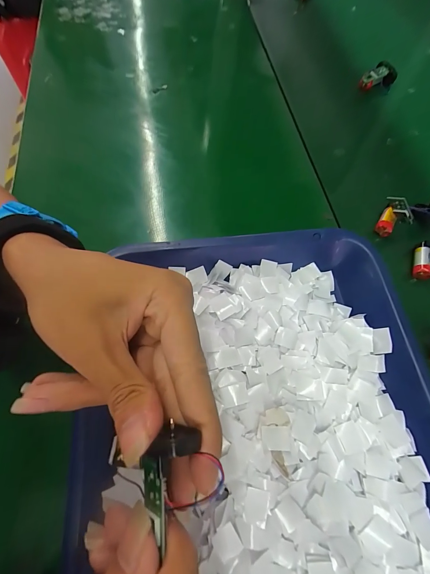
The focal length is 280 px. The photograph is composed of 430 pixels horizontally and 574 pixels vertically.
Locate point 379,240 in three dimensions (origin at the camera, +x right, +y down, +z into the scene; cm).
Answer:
(18.2, -5.2, 31.0)

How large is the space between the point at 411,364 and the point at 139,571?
0.207 metres

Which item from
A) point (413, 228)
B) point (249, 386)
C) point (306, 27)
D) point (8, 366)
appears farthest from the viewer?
point (306, 27)

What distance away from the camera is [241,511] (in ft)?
0.601

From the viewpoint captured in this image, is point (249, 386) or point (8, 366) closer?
point (8, 366)

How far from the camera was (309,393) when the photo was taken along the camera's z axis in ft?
0.696

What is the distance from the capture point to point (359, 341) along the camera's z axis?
0.230 metres

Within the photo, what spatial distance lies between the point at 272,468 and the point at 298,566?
0.054 metres

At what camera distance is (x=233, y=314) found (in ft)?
0.759

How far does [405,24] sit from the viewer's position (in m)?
0.609

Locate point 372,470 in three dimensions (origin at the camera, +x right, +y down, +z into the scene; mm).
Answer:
(109, 126, 194)

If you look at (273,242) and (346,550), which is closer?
(346,550)

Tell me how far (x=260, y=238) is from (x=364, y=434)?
0.562 feet

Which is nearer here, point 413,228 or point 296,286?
point 296,286

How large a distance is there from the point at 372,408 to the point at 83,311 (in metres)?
0.215

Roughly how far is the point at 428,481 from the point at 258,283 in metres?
0.179

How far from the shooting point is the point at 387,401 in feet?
0.699

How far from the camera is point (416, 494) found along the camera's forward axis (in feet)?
0.630

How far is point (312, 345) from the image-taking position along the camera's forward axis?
0.748ft

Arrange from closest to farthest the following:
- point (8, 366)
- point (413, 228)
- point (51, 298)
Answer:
point (51, 298)
point (8, 366)
point (413, 228)

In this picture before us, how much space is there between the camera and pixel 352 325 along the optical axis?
0.771 feet

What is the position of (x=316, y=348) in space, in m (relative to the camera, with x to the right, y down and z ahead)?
(0.082, 0.050, 0.227)

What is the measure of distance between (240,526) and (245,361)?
10.3 centimetres
